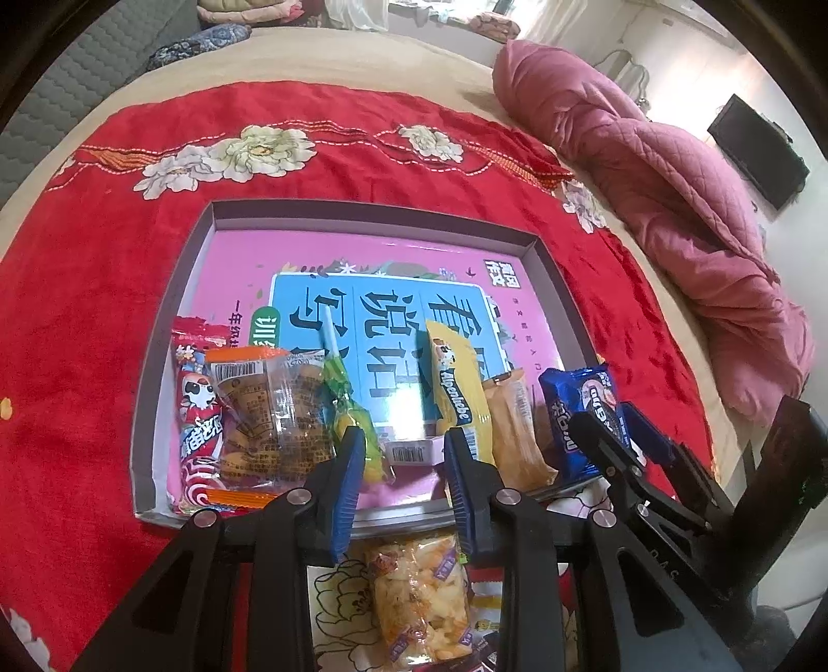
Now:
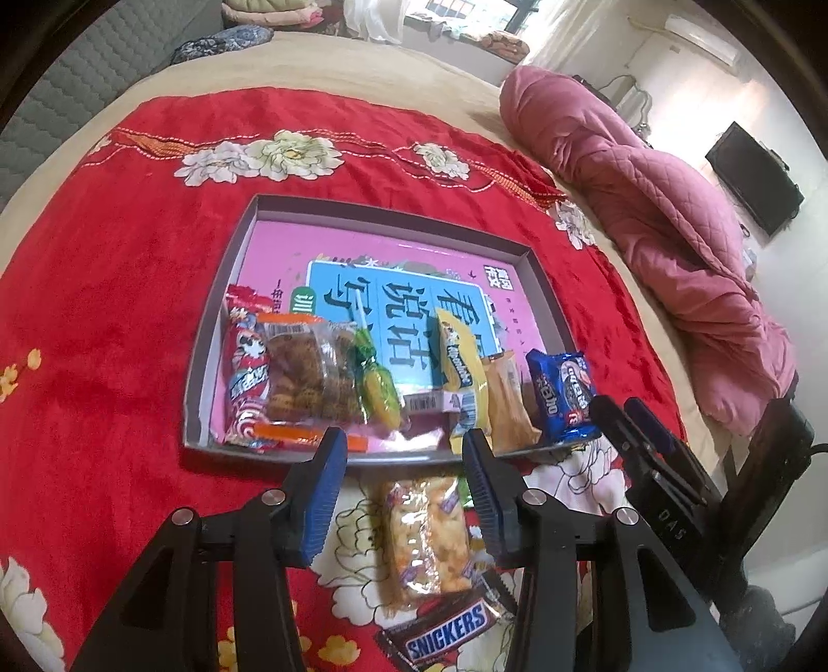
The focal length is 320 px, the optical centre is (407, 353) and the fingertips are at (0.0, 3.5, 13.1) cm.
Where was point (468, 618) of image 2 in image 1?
out of view
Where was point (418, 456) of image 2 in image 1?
[406, 508]
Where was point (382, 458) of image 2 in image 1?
[363, 514]
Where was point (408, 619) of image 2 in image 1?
out of view
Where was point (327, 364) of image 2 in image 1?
[281, 416]
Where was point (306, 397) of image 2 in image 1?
[258, 460]
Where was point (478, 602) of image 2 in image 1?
[479, 667]
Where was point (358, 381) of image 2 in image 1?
[330, 424]
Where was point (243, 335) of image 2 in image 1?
[189, 381]
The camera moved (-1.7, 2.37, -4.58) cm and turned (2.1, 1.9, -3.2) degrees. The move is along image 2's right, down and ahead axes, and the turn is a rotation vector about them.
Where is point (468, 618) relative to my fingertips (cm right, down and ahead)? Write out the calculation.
Match in image 1: out of view, so can't triangulate
Depth by eye ≈ 13.6 cm
Right of the camera ≈ 3.5 cm
Down from the camera ≈ 15.4 cm
From the fingertips = (right, down, depth) - fingertips = (3.5, 15.4, 13.6) - (0.0, 3.5, 13.1) = (3.5, 11.9, 0.5) cm
Would the fingertips close on that exact spot? no
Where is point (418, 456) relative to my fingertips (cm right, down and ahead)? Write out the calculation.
Match in image 1: (406, 508)
Lens distortion: too large to triangulate
Depth by eye ≈ 18.9 cm
Right of the camera ≈ 0.6 cm
Down from the camera ≈ 6.3 cm
From the fingertips = (right, down, depth) - fingertips = (0.6, 6.3, 18.9) - (0.0, 3.5, 13.1) = (0.6, 2.8, 5.8) cm
Would the fingertips close on that exact spot? no
